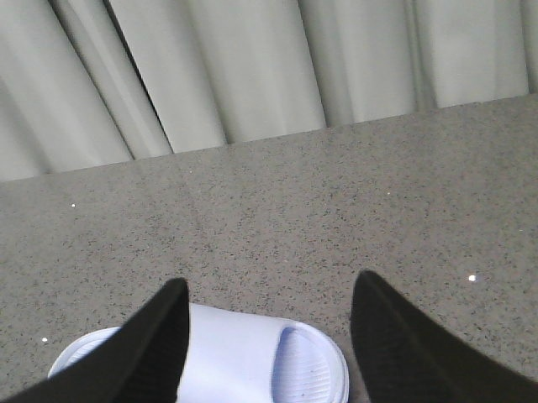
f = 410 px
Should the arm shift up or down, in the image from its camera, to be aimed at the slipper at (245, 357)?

down

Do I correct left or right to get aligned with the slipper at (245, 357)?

left

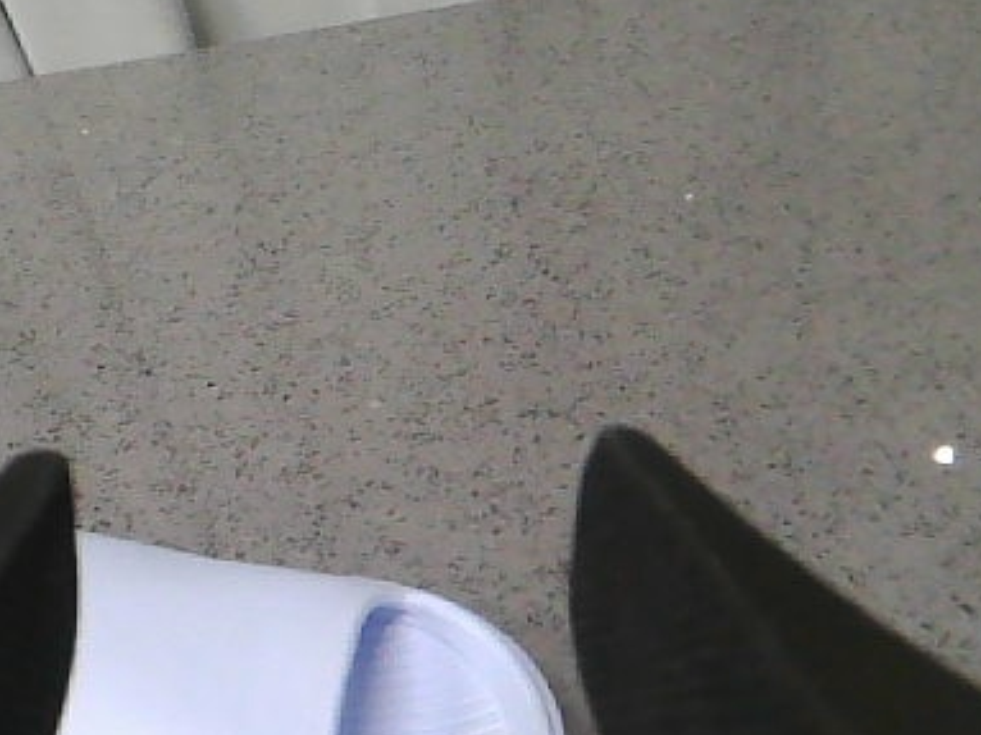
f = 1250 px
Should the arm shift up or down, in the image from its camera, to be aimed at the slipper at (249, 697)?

down

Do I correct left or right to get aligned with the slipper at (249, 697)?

left

